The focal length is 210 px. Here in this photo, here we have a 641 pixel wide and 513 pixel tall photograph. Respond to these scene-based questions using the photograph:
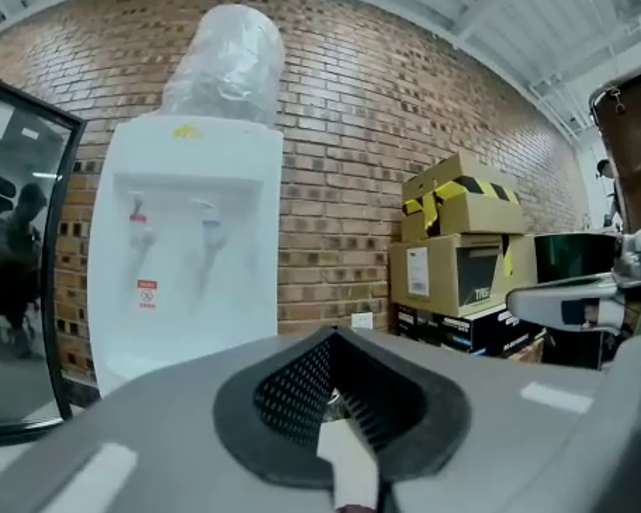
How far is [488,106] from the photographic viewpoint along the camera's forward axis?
3.740 feet

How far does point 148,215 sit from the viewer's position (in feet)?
0.920

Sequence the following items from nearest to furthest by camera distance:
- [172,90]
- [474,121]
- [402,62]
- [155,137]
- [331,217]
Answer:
1. [155,137]
2. [172,90]
3. [331,217]
4. [402,62]
5. [474,121]

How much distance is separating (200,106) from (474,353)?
33.42 inches

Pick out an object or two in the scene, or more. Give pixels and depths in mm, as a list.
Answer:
- dispenser [186,243]: 299 mm

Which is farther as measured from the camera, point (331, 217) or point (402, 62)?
point (402, 62)

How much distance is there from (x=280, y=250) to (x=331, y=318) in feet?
0.990

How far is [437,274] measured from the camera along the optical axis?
565mm

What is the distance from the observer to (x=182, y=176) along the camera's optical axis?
267 mm

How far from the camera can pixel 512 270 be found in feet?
1.874

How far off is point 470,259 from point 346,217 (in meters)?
0.448

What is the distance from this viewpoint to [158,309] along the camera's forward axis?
283 mm

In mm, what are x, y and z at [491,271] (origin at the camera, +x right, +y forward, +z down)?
(517, 544, 64)

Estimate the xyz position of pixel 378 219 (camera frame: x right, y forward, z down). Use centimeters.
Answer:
(23.5, 82.4, -14.5)

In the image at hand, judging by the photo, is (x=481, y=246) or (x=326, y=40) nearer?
(x=481, y=246)

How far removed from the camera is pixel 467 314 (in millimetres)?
498

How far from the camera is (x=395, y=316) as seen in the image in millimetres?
832

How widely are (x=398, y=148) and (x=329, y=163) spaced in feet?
1.210
